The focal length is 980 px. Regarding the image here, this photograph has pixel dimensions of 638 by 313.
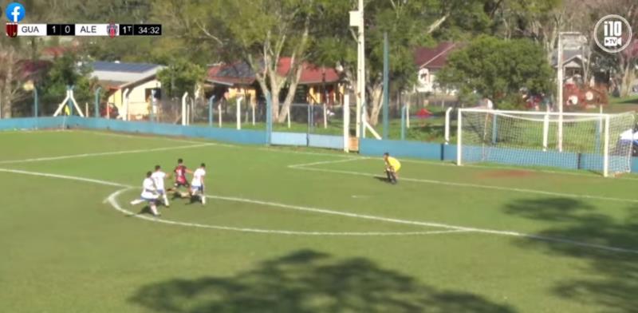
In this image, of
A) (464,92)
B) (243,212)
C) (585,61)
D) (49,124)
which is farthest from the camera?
(585,61)

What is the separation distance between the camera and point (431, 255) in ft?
62.1

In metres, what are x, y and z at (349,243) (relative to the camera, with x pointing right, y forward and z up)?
(0.64, 20.36, -1.81)

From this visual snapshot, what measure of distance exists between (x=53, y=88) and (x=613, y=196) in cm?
3771

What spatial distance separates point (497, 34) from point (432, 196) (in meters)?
34.0

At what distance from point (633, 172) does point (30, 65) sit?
39138mm

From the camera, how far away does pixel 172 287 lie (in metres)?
16.2

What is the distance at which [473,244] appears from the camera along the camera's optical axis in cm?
2006

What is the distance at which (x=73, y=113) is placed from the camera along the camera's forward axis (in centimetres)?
5281

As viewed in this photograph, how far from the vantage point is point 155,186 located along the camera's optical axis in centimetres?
2348

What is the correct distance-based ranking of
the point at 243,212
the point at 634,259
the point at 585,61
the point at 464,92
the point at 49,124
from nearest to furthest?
the point at 634,259
the point at 243,212
the point at 464,92
the point at 49,124
the point at 585,61

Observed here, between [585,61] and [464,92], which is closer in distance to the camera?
[464,92]

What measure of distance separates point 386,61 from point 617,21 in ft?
43.5

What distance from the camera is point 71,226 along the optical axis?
22688 millimetres

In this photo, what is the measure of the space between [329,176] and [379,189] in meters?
3.78

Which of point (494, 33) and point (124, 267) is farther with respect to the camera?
point (494, 33)

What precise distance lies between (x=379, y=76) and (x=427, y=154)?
1641cm

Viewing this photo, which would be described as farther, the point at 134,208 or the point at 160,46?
the point at 160,46

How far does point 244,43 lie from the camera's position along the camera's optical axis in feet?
168

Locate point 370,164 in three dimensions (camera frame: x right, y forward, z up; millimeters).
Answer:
(1843, 35156, -271)

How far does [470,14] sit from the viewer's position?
168 feet

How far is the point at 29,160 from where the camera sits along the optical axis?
37.1 m

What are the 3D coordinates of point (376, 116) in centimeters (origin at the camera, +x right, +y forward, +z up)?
(306, 5262, 212)
